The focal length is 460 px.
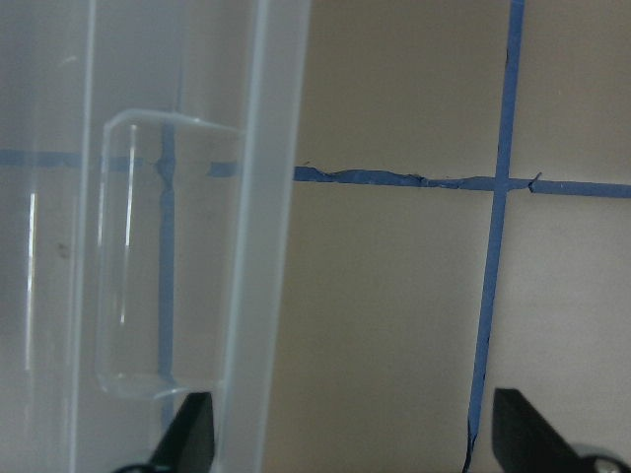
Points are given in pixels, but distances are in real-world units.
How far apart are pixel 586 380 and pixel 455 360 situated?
112 millimetres

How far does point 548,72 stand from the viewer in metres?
0.326

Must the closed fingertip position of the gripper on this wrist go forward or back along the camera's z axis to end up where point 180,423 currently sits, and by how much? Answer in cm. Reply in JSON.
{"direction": "back", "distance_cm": 3.5}

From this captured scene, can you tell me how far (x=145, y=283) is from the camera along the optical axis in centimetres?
32.5

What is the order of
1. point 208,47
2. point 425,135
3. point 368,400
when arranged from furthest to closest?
point 368,400 → point 425,135 → point 208,47

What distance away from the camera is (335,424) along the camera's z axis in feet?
1.156

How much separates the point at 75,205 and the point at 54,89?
3.06 inches

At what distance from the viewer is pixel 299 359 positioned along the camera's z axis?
34.2 cm

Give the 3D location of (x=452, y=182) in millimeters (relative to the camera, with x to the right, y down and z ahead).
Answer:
(95, -37, 332)

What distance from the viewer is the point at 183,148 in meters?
0.313

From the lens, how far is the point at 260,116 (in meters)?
0.314

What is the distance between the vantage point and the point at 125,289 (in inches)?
12.76

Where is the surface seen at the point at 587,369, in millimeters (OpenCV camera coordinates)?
(212, 109, 363)

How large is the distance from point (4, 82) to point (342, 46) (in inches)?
8.87

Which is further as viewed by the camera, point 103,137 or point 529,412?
point 103,137

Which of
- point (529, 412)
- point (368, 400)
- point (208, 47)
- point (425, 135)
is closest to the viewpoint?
point (529, 412)

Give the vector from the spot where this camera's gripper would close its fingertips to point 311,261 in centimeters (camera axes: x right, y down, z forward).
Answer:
(-1.8, -4.0, 17.2)

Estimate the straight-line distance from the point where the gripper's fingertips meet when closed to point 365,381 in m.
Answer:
0.198

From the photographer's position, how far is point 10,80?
0.298 m

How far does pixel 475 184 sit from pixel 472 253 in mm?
51

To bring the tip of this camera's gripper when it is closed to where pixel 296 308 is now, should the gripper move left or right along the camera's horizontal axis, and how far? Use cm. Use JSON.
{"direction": "left", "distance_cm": 2.9}

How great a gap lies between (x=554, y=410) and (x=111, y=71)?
41.7 centimetres

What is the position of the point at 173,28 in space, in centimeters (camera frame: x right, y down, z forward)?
(-9.8, -13.6, 30.1)

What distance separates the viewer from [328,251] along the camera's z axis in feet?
1.089

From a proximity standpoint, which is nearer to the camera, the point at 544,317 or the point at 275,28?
the point at 275,28

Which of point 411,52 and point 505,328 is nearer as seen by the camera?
point 411,52

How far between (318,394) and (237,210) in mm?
153
